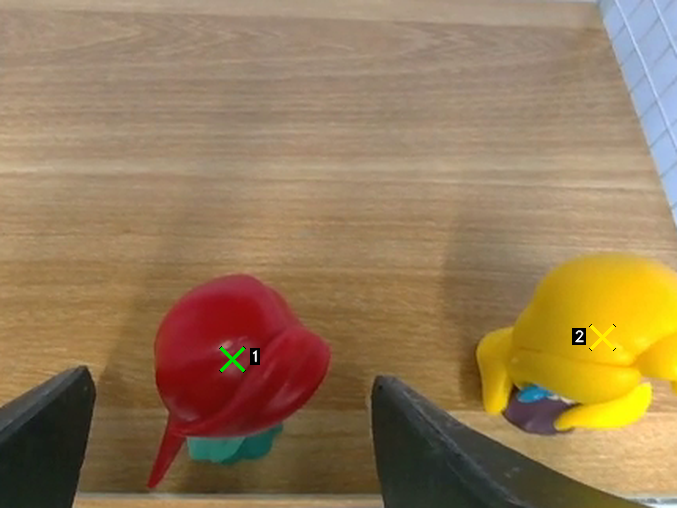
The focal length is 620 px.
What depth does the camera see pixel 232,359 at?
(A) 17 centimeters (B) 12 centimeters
B
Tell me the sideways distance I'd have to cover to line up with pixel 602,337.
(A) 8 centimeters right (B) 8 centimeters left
A
